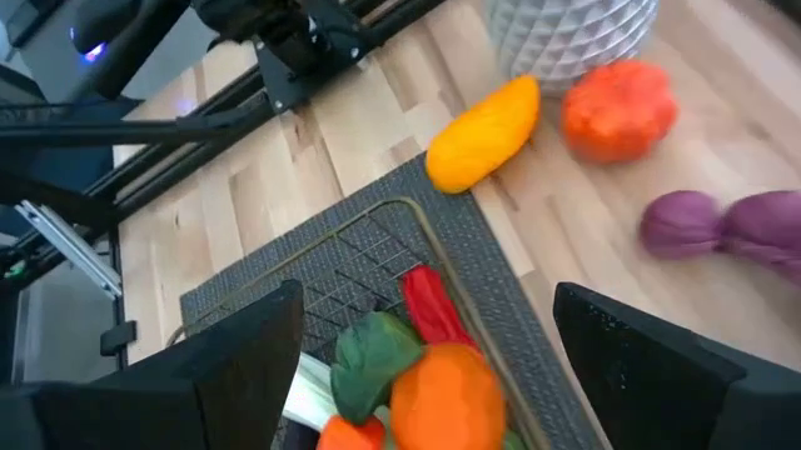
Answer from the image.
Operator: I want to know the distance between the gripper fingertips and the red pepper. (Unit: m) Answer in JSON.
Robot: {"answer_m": 0.207}
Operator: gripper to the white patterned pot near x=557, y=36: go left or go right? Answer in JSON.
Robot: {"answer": "right"}
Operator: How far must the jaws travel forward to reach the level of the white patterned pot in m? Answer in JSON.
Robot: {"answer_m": 0.210}
